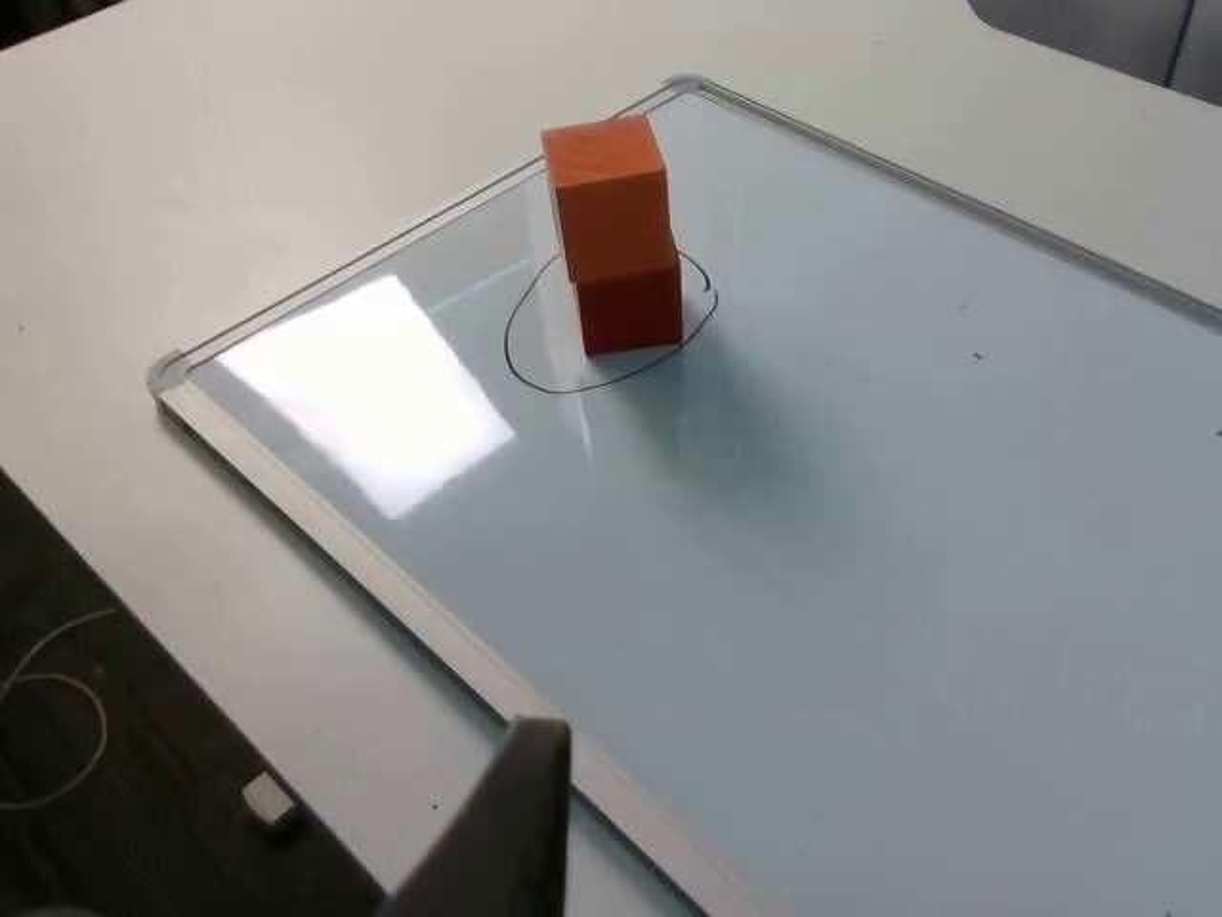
Guess how far the orange cube is from the lens. Measure in cm. Tell me briefly. Answer: About 50.2 centimeters.
Ignore everything else; how wide is the orange cube (cm)? Tell me briefly. Answer: About 4.9 centimeters, judging by the image.
